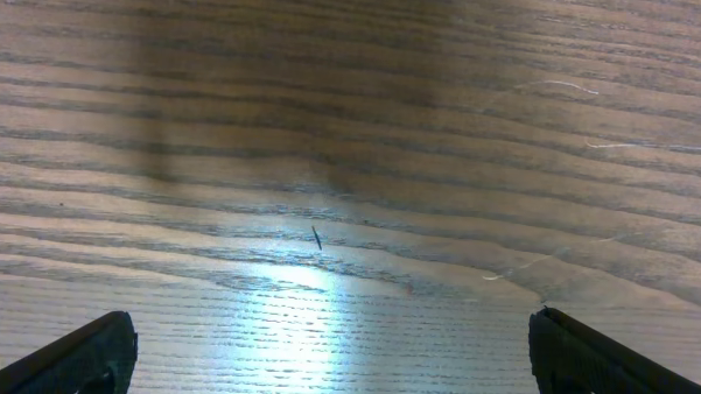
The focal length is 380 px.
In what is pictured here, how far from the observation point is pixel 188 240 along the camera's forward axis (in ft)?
0.498

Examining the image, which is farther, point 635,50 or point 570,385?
point 635,50

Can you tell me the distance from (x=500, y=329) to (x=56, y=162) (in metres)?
0.196

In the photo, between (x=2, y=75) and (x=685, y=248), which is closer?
(x=2, y=75)

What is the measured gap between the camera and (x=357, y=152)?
15.1 centimetres

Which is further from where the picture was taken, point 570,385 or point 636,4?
point 636,4

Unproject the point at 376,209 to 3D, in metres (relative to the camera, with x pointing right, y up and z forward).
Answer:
(0.010, -0.005, 0.156)

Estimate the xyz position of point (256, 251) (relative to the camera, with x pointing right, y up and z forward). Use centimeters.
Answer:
(-3.9, -2.2, 15.5)

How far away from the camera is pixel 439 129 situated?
0.499 ft

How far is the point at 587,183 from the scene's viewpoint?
163mm

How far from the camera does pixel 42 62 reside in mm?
134

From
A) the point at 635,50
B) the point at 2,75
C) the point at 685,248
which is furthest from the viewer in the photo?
the point at 685,248

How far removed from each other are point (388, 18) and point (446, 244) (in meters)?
0.094

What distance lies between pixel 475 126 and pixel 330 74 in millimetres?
62

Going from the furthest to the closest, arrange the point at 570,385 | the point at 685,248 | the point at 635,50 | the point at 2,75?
the point at 685,248 > the point at 635,50 > the point at 2,75 > the point at 570,385

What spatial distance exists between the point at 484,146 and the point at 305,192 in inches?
2.98

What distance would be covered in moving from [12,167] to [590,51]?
229mm

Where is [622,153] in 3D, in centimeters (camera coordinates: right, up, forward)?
(11.7, 1.9, 16.2)

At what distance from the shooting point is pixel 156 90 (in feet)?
0.457

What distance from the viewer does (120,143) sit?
0.466 feet

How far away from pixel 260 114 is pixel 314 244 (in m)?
0.056

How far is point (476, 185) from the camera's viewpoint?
0.158 meters

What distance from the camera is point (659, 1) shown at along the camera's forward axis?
151 mm
